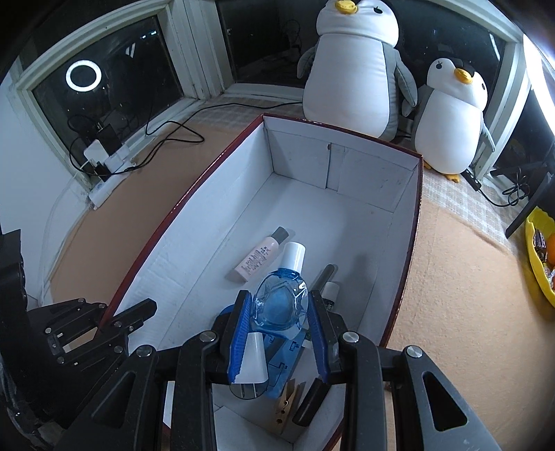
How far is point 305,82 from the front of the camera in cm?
41.2

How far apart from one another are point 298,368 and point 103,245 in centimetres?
36.6

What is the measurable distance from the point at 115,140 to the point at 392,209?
545mm

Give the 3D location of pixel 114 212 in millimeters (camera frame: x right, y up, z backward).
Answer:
(-314, 55, -321)

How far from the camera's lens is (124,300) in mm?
140

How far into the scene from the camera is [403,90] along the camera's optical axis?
9.15 inches

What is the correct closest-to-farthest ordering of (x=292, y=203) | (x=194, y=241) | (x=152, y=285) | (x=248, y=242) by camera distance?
(x=152, y=285) → (x=194, y=241) → (x=248, y=242) → (x=292, y=203)

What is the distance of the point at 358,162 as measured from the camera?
0.731ft

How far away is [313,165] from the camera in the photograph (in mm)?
262

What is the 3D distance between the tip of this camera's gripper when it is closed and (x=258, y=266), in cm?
10.1

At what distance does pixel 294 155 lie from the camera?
26.2 centimetres

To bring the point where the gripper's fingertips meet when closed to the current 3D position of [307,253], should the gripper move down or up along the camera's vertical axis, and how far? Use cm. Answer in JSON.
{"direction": "up", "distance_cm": 2.3}

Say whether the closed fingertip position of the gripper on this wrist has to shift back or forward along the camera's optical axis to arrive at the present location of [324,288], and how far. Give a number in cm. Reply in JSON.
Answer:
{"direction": "forward", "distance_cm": 8.4}

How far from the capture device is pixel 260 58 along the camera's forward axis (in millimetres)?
398

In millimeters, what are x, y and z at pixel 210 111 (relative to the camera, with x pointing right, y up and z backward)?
(-175, 334, -457)

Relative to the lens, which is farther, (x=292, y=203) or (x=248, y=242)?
(x=292, y=203)

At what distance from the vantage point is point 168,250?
0.18 m

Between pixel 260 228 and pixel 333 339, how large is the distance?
203 mm

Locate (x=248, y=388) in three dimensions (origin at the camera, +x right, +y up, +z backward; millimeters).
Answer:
(-27, -131, -158)

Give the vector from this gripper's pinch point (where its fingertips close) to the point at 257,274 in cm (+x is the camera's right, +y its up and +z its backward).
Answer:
(-2.4, 0.0, -10.7)

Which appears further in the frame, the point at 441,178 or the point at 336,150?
the point at 441,178

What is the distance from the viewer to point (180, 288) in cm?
21.5

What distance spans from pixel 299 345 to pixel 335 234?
0.13m

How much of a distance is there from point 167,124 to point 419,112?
22.52 inches

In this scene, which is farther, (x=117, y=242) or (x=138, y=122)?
(x=138, y=122)

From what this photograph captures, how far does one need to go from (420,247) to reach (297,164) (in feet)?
0.64

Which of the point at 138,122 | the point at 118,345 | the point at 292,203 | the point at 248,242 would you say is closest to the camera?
the point at 118,345
